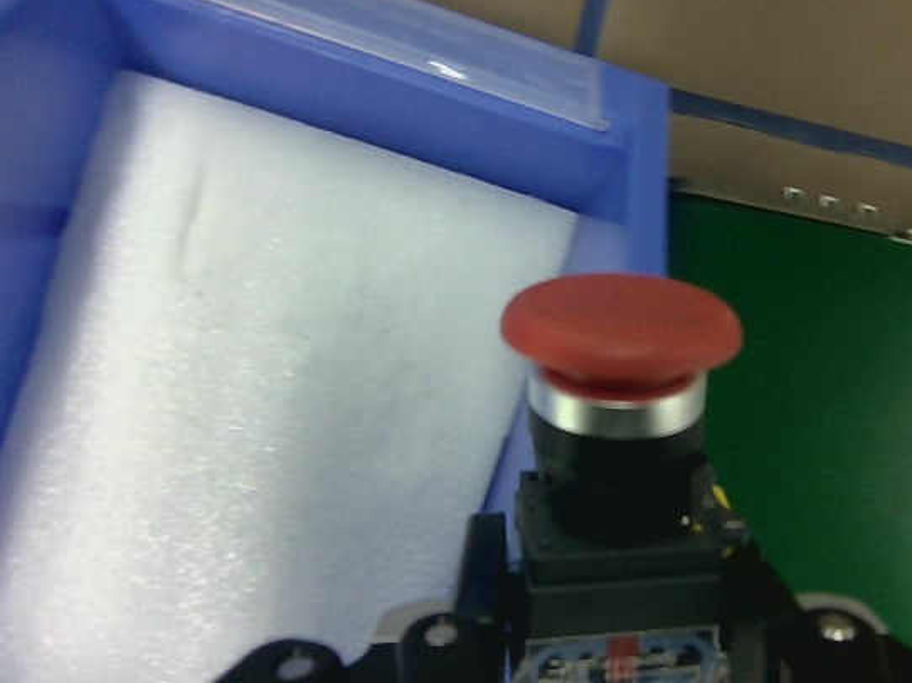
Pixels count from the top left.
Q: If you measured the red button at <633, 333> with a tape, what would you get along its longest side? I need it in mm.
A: 39 millimeters
